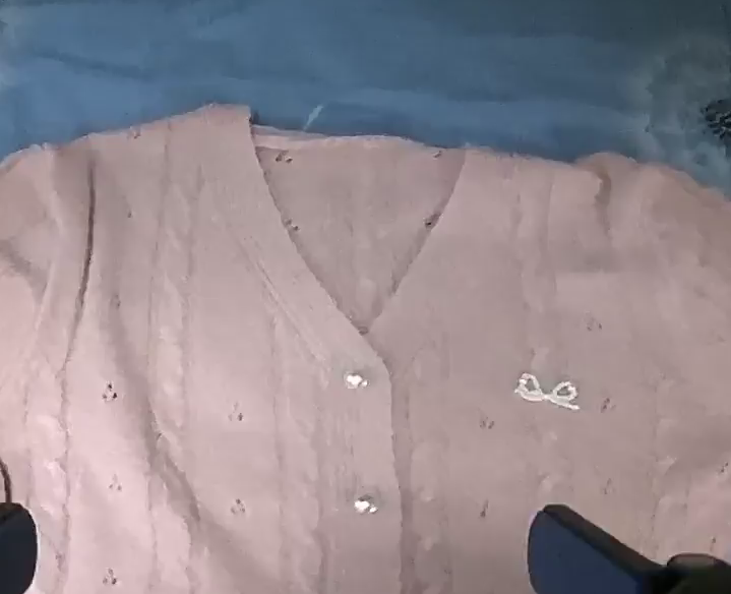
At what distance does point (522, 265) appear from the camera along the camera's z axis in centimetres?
45.1

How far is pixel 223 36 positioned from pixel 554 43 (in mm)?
235

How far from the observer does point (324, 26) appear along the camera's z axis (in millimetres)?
494

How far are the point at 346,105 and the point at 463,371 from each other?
0.601ft

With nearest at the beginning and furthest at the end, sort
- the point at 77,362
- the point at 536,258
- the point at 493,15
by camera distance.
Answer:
1. the point at 77,362
2. the point at 536,258
3. the point at 493,15

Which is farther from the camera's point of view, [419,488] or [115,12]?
[115,12]

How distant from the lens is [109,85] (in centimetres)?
45.4

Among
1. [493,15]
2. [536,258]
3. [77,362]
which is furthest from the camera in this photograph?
[493,15]

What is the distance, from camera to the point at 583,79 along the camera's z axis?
51.1 cm

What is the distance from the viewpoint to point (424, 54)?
498 mm

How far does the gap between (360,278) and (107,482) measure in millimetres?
181

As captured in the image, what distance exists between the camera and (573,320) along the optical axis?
445 millimetres

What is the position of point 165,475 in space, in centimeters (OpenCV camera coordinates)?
(-10.4, 9.3, 37.9)

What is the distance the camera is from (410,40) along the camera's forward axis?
0.500 metres

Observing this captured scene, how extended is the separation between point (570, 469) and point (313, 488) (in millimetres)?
146

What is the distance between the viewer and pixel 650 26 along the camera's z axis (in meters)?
0.542

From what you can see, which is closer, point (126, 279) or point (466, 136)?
point (126, 279)

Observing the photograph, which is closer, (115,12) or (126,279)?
(126,279)

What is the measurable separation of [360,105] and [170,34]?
0.446ft

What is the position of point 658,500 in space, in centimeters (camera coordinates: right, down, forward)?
(17.6, 11.7, 41.4)

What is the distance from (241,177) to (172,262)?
0.067 m

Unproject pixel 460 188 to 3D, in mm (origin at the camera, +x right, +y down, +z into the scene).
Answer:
(58, -66, 456)

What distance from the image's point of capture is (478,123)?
0.484 m
